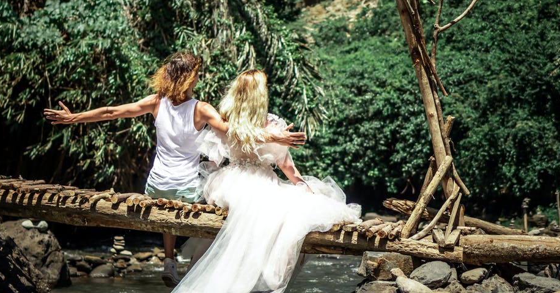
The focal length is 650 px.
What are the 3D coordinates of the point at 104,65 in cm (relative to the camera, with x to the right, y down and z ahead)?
(-290, -134, 1059)

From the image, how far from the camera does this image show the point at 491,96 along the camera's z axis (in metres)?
13.6

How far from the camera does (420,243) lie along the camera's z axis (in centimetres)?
544

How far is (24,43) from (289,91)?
15.6ft

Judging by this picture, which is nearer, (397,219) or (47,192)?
(47,192)

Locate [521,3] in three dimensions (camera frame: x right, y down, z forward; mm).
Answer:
(5688, -3375, 15268)

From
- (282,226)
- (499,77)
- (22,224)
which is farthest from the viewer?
(499,77)

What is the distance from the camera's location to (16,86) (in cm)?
1081

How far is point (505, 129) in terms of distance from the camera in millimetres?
13275

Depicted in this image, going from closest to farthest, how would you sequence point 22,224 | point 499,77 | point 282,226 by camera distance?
point 282,226, point 22,224, point 499,77

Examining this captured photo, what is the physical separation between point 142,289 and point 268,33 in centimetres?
528

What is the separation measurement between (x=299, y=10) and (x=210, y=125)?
12.9m

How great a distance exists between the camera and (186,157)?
19.1ft

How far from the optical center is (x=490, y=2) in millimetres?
16152

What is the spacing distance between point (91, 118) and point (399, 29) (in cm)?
1364

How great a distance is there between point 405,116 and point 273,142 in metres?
9.49

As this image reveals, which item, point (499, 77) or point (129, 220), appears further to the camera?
point (499, 77)

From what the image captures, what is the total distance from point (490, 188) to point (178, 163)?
9.54 m

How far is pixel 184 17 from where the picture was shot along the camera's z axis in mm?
11691

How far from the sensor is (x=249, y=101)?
5.48 meters

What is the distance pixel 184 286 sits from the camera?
200 inches

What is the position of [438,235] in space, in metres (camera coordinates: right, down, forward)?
(1.33, 0.74, 5.44)

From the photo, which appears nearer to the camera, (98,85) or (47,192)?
(47,192)
